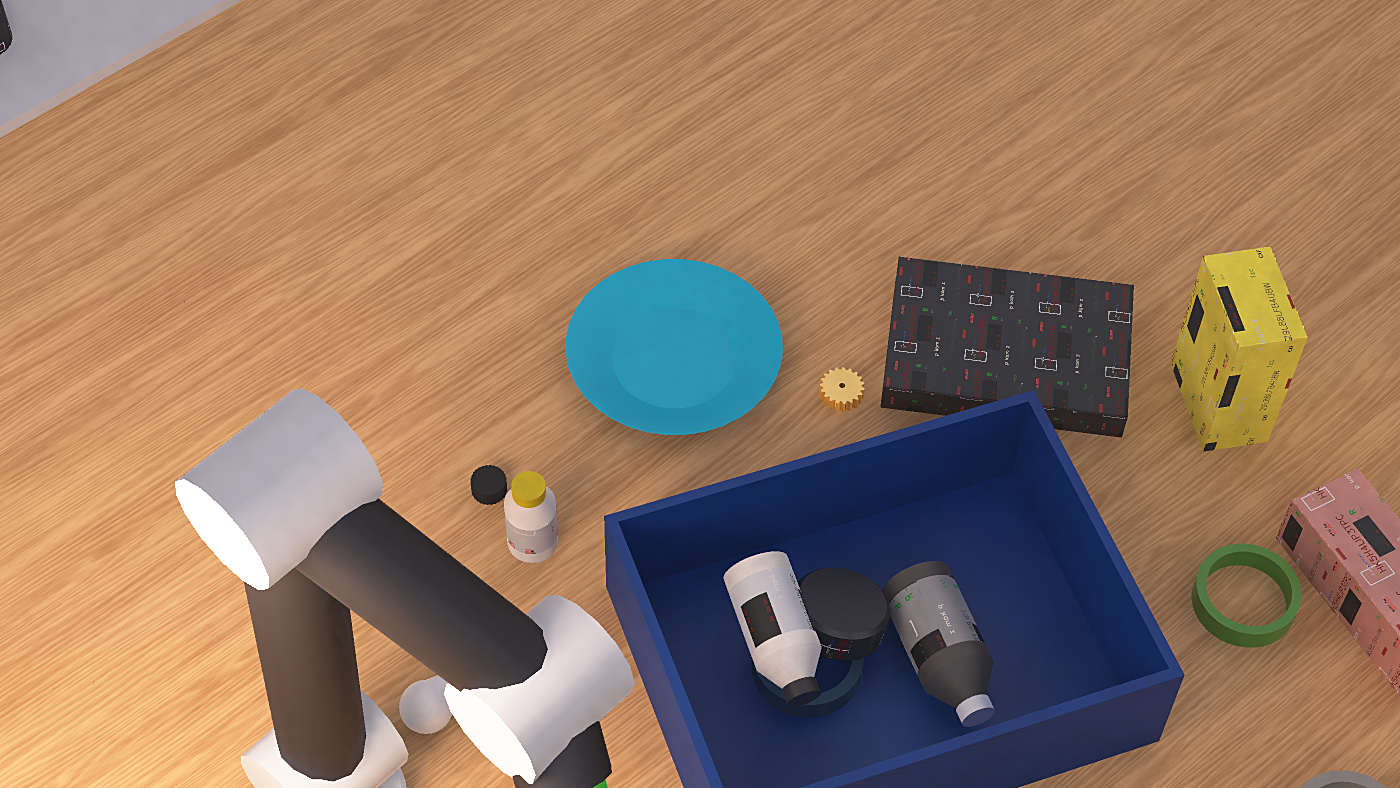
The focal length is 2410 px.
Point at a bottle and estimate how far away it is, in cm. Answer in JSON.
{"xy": [776, 624], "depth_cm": 199.6}
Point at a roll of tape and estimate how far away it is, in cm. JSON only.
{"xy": [1261, 563], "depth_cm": 215.4}
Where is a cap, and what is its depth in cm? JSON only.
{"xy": [488, 484], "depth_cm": 218.2}
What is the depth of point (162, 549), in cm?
215.6
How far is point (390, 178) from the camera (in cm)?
240.6
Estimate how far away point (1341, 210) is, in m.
2.40
